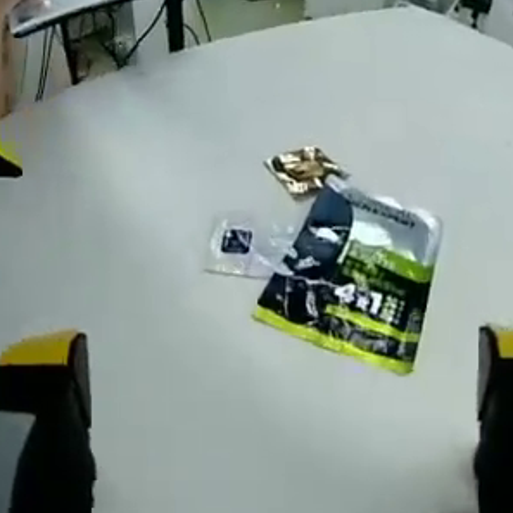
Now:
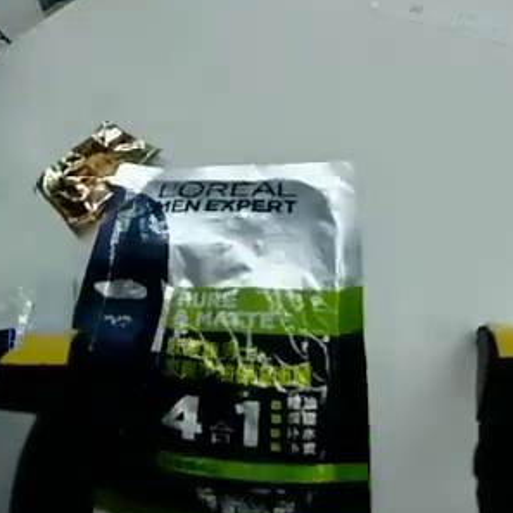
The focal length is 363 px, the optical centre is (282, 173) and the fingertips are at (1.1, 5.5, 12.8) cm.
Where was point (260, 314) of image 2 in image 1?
[388, 262]
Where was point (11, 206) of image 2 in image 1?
[234, 166]
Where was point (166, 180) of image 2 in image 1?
[353, 192]
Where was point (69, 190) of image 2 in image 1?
[292, 175]
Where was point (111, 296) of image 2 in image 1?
[318, 234]
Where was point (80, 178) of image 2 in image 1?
[299, 171]
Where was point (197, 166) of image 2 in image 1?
[369, 191]
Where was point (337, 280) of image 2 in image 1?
[424, 261]
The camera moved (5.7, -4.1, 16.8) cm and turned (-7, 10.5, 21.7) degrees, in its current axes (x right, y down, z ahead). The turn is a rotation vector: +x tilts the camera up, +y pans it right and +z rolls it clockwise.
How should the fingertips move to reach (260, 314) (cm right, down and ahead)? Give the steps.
In image 1: (388, 262)
Lens distortion: small
Without the rotation = (388, 262) rotated by (7, -10.5, -21.7) degrees = (335, 184)
Disparity in y = 184 − 314 = -130 px
Pixels from centre = 184 − 173 = 11 px
Depth = (focal length × move down − pixels from centre × move ahead) ÷ disparity = (363 × (-4.1) − 11 × 16.8) ÷ (-130) = (-1488.3 − 184.8) ÷ (-130) = -1673.1 ÷ (-130) = 12.9 cm
Right of the camera ≈ -0.9 cm
Down from the camera ≈ 5.3 cm
From the fingertips = (right, down, depth) − fingertips = (-0.9, 5.3, 12.9) − (1.1, 5.5, 12.8) = (-2.0, -0.2, 0.1) cm
Between the fingers? yes
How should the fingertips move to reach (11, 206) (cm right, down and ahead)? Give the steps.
In image 1: (234, 166)
Lens distortion: too large to triangulate
Estimated depth ≈ 17.4 cm
Right of the camera ≈ -16.4 cm
Down from the camera ≈ 2.0 cm
From the fingertips = (right, down, depth) − fingertips = (-16.4, 2.0, 17.4) − (1.1, 5.5, 12.8) = (-17.5, -3.5, 4.6) cm
Between the fingers? no
